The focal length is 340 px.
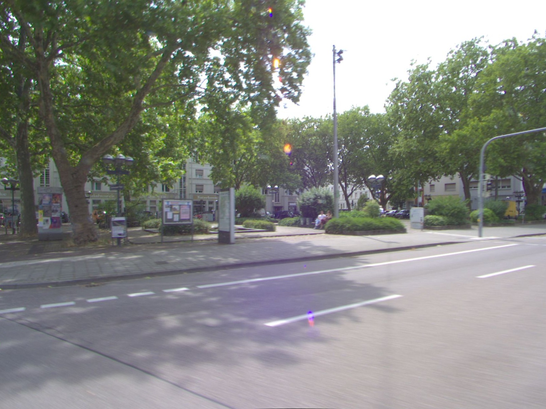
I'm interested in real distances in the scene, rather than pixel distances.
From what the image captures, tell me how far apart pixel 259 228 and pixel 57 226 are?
11728mm

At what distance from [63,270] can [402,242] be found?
44.3 feet

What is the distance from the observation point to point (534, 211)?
34468 mm

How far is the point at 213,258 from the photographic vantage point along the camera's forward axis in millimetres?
11082

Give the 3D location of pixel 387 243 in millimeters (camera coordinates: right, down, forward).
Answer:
(5310, 1771, 15235)

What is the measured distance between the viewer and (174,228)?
19.5 meters

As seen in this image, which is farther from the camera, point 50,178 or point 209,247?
point 50,178

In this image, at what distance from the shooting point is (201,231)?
20.5m

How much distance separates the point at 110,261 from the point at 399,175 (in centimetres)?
4382

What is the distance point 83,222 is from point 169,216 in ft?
12.7

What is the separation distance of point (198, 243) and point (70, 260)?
5.38 m

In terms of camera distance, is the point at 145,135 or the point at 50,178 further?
the point at 50,178

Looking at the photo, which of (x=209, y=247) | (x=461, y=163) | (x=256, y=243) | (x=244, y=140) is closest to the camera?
(x=209, y=247)

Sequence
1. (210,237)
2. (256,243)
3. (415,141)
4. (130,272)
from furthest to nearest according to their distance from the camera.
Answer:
1. (415,141)
2. (210,237)
3. (256,243)
4. (130,272)

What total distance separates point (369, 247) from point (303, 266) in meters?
5.08

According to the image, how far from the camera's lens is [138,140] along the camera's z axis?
919 inches

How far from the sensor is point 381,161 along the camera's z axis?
61.0 metres

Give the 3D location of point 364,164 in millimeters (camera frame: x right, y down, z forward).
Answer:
(14411, -6050, 52044)

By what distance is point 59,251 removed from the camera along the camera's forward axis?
46.2 feet

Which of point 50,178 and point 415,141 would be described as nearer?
point 415,141

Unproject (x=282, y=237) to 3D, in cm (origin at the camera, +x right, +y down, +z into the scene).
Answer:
(55, 182, 1936)

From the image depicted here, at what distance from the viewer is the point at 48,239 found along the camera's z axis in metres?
18.6

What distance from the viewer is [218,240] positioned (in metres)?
17.5
